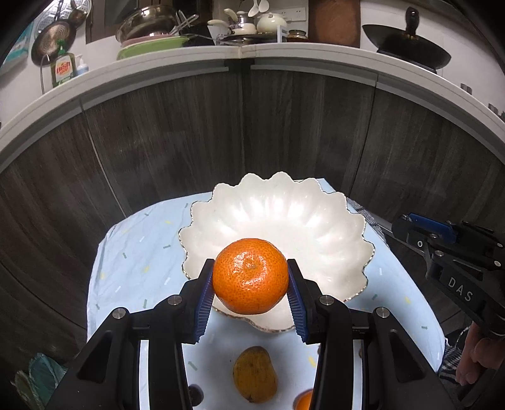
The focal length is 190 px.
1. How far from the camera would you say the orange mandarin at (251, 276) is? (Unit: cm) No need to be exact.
9 centimetres
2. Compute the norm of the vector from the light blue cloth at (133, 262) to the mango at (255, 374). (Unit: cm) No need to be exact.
28 centimetres
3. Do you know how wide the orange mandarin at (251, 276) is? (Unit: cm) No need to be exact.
4 centimetres
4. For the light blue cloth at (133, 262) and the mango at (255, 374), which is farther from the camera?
the light blue cloth
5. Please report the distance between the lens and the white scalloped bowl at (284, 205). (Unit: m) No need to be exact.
0.37 metres
